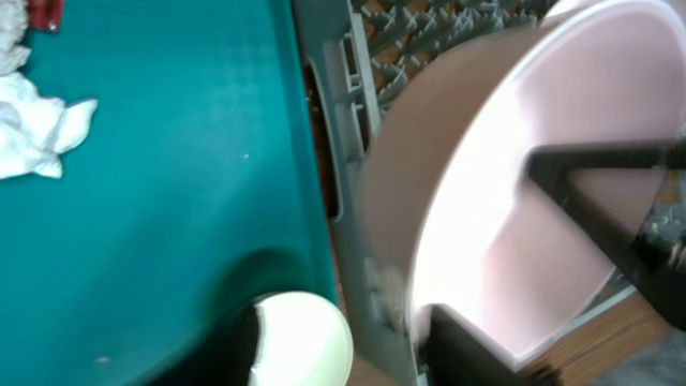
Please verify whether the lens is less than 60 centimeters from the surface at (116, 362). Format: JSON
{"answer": true}
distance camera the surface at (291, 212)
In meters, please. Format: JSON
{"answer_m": 0.333}
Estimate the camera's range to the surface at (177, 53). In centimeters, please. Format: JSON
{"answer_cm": 29.1}
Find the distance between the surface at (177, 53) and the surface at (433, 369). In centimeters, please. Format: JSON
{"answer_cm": 30.7}
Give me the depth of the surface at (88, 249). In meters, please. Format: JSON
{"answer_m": 0.263}
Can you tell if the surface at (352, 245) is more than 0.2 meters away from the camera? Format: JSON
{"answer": true}
